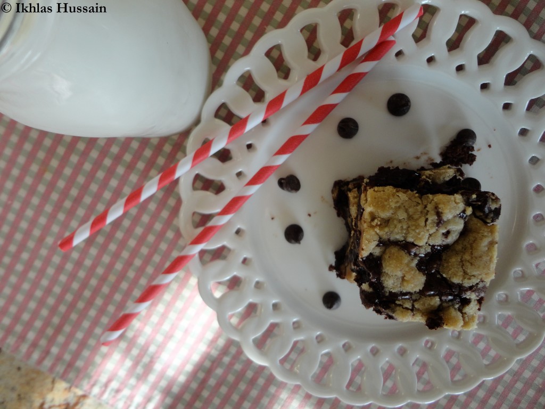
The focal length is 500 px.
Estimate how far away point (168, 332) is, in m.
0.268
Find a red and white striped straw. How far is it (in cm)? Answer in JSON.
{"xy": [241, 127], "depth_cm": 22.5}
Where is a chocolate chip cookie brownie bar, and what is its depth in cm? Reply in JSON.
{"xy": [419, 243], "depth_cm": 20.9}
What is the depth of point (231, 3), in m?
0.246
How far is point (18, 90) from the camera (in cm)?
15.2
